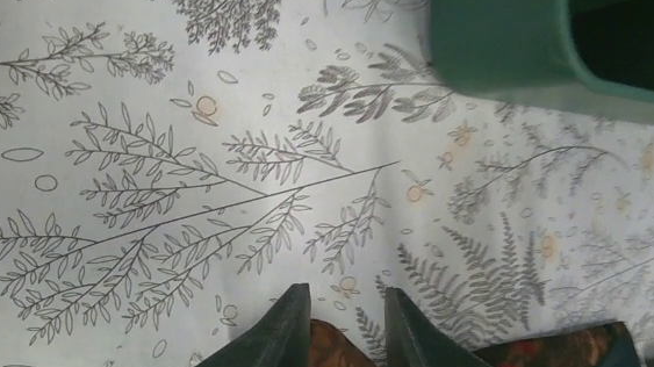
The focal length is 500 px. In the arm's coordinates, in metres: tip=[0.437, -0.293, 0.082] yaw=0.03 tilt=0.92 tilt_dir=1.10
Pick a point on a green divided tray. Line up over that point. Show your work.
Green divided tray: pixel (602, 57)
Where the gripper would land: (259, 261)
Offset right in the picture: about 0.189 m
Offset up in the picture: about 0.102 m
Picture right, in the arm's axes = (cos(yaw), sin(yaw)) = (cos(0.03), sin(0.03)) = (1.000, 0.030)
Picture up, in the arm's axes = (-sin(yaw), cos(yaw)) = (-0.030, 1.000)
Move = offset right * picture right + offset up * picture up = 0.189 * (1.000, 0.030) + 0.102 * (-0.030, 1.000) = (0.186, 0.108) m
Target = tip + move = (0.437, -0.293) + (0.186, 0.108) = (0.623, -0.185) m
Length of the move = sqrt(0.186^2 + 0.108^2) = 0.215 m
Lined up before the move (within 0.02 m)? 0.215 >= 0.02, so no
